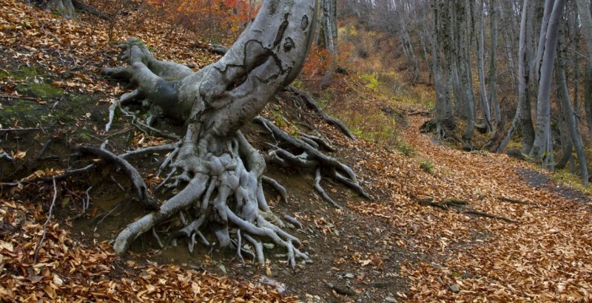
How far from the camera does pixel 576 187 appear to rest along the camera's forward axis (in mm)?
10711

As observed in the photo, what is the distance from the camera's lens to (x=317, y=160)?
286 inches

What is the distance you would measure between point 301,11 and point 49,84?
3.52 metres

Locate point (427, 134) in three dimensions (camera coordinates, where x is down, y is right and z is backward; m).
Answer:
(-0.76, 6.00, -19.17)

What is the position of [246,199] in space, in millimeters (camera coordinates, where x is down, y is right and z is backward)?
(583, -592, -5047)

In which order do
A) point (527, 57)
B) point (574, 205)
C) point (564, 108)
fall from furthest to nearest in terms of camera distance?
point (527, 57) > point (564, 108) > point (574, 205)

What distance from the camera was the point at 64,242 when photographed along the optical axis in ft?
12.2

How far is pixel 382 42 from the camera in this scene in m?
40.7

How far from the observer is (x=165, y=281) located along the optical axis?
12.3 ft

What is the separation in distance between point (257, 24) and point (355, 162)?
15.2 ft

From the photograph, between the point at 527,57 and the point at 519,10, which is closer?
the point at 527,57

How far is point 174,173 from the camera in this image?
16.1 ft

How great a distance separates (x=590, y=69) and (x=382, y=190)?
10997 mm

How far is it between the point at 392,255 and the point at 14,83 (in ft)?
17.4

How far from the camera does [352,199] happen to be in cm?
718

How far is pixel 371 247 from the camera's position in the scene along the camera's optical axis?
571cm

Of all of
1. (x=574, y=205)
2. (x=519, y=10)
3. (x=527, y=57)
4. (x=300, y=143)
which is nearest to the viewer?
(x=300, y=143)

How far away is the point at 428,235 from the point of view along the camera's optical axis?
6602 mm

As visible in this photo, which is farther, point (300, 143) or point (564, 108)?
point (564, 108)

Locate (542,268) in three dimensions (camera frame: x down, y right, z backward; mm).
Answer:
(1623, 3416, -5805)

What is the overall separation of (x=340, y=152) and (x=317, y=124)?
1.20 meters

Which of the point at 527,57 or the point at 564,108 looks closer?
the point at 564,108

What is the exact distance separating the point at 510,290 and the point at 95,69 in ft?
21.8
